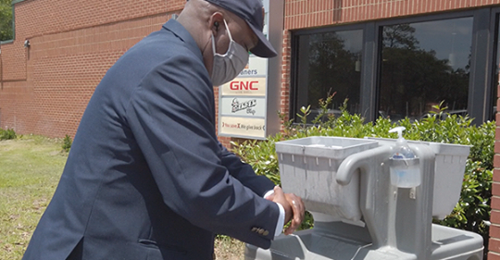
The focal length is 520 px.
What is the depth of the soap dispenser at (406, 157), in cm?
238.3
